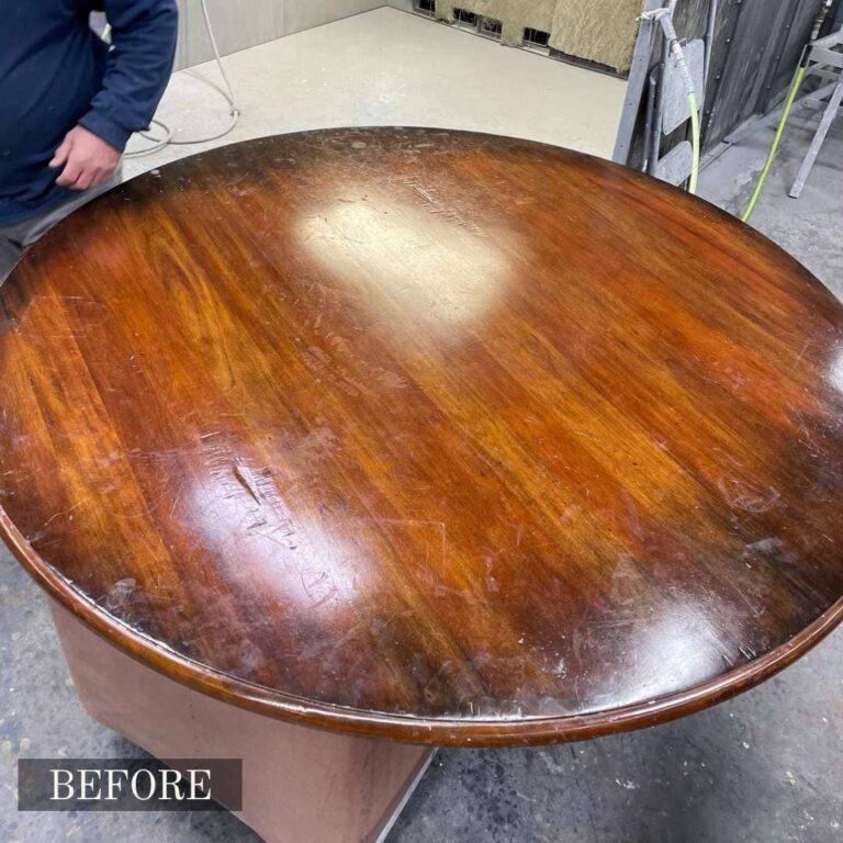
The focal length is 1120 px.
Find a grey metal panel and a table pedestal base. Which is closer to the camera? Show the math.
Grey metal panel: pixel (678, 86), depth ≈ 337.7 cm
Table pedestal base: pixel (265, 745), depth ≈ 203.6 cm
Comparison: 203.6 < 337.7
Closer: table pedestal base
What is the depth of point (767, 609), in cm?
176.6
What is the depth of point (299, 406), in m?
1.95
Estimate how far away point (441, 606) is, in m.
1.75
